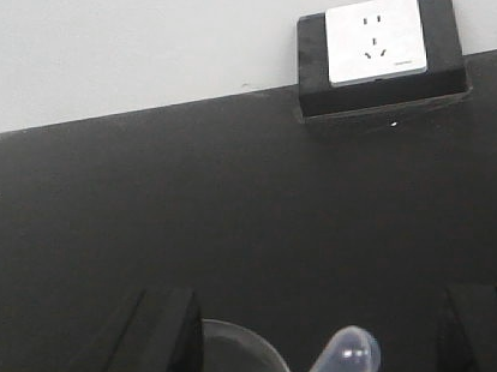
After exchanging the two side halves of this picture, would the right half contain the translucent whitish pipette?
no

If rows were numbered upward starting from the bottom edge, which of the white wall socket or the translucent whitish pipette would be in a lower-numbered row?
the translucent whitish pipette

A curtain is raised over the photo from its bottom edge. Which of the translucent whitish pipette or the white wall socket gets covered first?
the translucent whitish pipette

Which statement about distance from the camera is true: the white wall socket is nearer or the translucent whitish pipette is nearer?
the translucent whitish pipette is nearer

